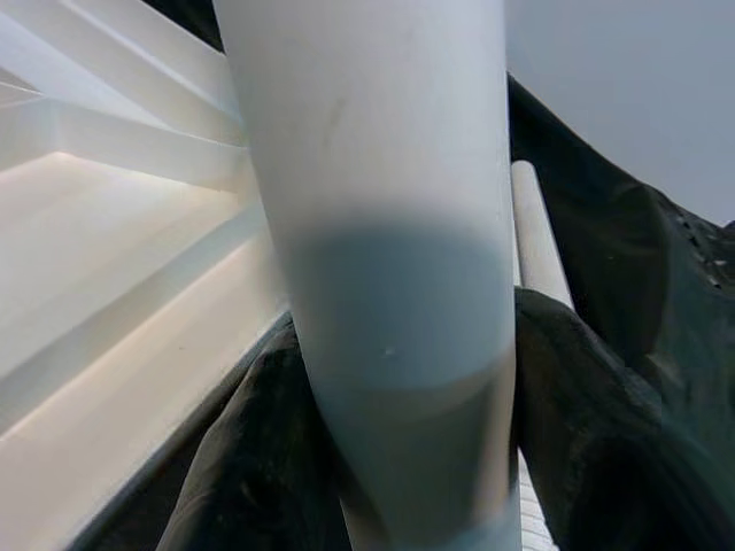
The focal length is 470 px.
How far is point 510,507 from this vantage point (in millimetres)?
75

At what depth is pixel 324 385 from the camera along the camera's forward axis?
0.068m

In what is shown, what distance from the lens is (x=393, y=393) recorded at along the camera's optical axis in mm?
65

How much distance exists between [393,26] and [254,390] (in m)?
0.050

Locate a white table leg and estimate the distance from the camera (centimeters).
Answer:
(386, 231), 5.8 centimeters

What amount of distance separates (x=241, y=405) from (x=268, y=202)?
0.028 metres

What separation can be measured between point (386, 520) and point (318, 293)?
39 millimetres

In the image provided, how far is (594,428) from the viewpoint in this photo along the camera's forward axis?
0.191 feet

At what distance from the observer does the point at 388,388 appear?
6.5cm

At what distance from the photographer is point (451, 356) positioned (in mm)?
64

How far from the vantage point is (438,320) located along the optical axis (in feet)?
0.202

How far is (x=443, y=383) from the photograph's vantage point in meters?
0.065

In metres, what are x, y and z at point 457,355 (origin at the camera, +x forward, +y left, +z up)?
(0.064, -0.012, -0.012)

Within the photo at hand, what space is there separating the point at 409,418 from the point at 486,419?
12 millimetres

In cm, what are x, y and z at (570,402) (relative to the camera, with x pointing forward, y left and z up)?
(6.1, -2.6, -1.7)
